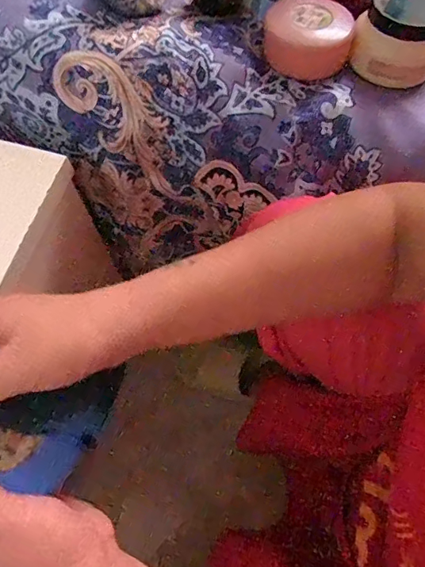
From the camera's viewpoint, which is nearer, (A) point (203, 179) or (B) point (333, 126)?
(B) point (333, 126)

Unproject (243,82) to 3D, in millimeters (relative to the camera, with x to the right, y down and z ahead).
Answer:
(29, -190, 411)

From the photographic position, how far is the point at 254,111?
41.0 centimetres

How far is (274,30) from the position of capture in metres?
0.41

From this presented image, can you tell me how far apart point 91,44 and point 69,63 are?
0.03 metres

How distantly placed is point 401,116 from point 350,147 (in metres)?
0.06

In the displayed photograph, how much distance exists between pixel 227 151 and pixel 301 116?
0.255ft

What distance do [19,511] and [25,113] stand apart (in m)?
0.34

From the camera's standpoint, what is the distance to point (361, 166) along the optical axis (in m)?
0.41

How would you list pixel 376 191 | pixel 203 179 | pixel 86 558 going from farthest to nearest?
pixel 203 179, pixel 376 191, pixel 86 558

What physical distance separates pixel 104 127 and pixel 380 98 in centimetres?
26.6

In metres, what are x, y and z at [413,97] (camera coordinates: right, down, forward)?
(0.195, -0.181, 0.413)

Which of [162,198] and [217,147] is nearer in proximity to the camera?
[217,147]

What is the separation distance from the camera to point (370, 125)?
1.328ft

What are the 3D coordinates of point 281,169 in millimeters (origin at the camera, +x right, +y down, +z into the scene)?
(67, -111, 428)

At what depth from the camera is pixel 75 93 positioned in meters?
0.42

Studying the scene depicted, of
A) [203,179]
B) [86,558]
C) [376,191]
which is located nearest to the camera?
[86,558]

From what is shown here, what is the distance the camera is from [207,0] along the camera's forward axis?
0.45 m

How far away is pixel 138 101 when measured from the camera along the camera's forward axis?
41.4 centimetres

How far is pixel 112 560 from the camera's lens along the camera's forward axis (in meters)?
0.27

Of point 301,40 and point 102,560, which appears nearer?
point 102,560

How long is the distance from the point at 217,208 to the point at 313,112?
136 mm

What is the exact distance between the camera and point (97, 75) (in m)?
0.41
